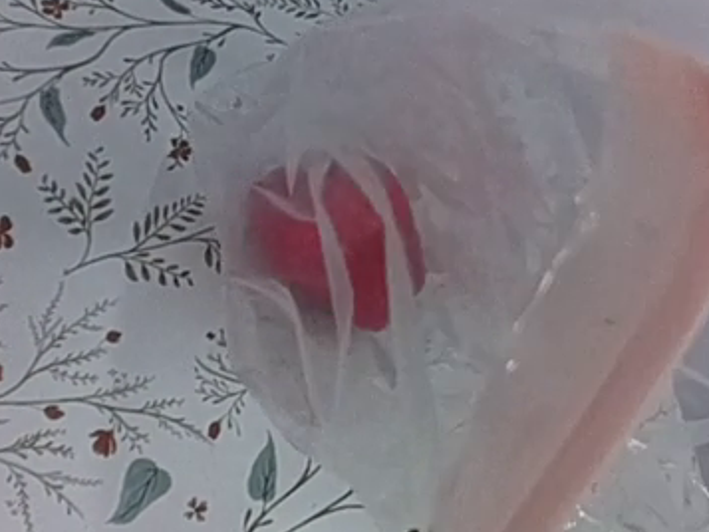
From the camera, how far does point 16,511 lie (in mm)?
237

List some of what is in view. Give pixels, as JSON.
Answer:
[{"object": "pale pink zipper", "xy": [596, 356]}]

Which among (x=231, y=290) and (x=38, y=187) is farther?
(x=231, y=290)

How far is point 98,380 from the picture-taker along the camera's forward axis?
27.8cm

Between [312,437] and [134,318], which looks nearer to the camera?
[134,318]

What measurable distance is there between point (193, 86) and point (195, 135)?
3.1 centimetres

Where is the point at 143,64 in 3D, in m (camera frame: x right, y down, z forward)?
(-0.116, -0.107, 0.346)

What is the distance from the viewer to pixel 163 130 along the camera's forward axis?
0.341m

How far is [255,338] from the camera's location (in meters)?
0.324

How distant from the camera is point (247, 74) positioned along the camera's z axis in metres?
0.385

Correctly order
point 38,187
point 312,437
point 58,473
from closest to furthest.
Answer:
point 58,473 → point 38,187 → point 312,437

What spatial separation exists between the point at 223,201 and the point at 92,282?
83mm

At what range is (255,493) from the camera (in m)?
0.300

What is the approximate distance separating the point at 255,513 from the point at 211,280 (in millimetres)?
112

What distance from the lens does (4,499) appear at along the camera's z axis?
0.237 m

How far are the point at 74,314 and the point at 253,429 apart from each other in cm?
9.7

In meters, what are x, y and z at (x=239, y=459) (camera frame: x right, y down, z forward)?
(-0.054, 0.089, 0.301)

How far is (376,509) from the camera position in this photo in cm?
32.6
